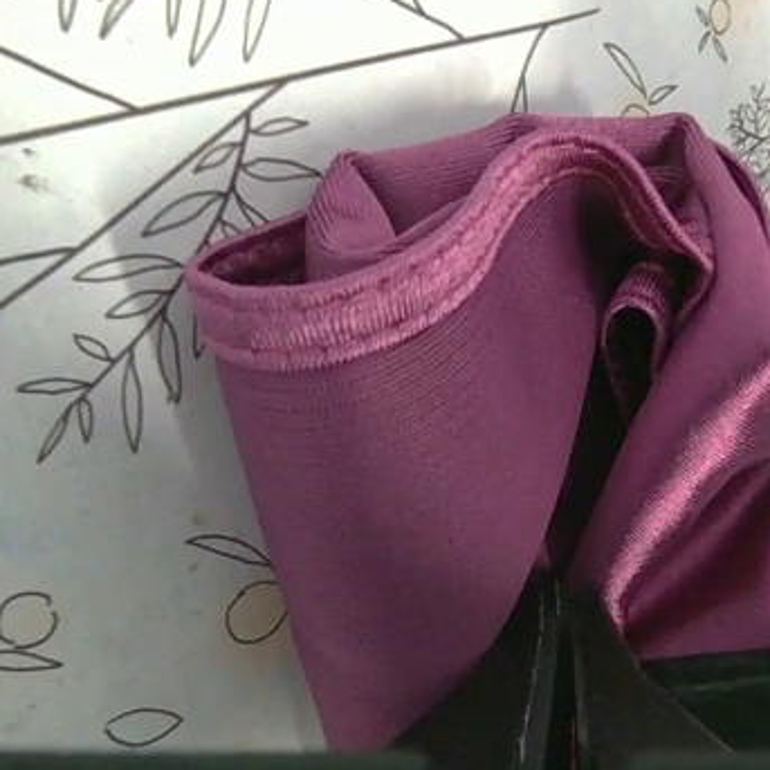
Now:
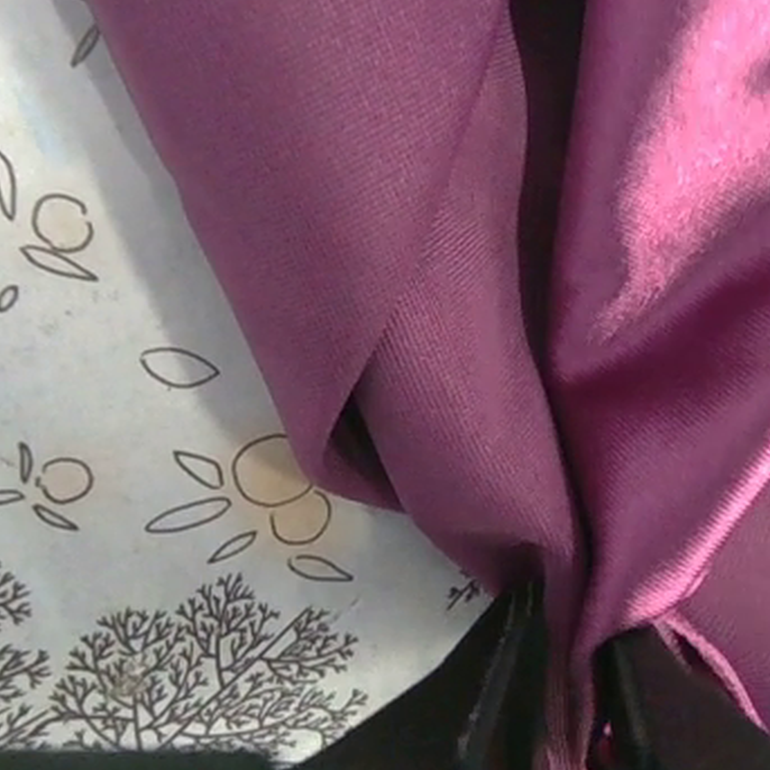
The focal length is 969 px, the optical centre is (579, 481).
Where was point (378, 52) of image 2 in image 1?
[377, 442]
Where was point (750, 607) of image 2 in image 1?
out of view
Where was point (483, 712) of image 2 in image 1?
on the gripper
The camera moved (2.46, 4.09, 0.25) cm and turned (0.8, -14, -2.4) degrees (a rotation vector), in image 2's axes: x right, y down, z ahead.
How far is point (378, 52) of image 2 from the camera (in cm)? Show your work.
Match in image 1: (377, 442)
Lens distortion: small
Corrected for the turn = (377, 442) rotated by (-0.8, 14, 2.4) degrees = (618, 453)
Shift in y = 453 - 52 = 401 px
Pixels from centre = 453 - 481 = -28 px
Depth = (focal length · move down - pixels from centre · move ahead) / shift = (969 · 4.09 - (-28) · 0.25) / 401 = (3963.21 - (-7)) / 401 = 3970.21 / 401 = 9.9 cm
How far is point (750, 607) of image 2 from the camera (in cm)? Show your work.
Match in image 1: out of view, so can't triangulate
Depth by eye ≈ 16.7 cm
